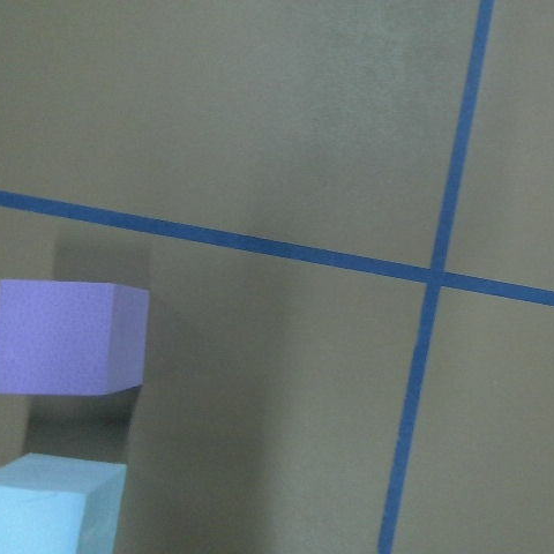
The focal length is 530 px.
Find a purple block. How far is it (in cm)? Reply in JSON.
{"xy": [68, 337], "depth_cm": 27.9}
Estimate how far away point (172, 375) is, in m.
0.339
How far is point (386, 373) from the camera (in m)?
0.349
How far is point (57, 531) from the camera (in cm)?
26.6
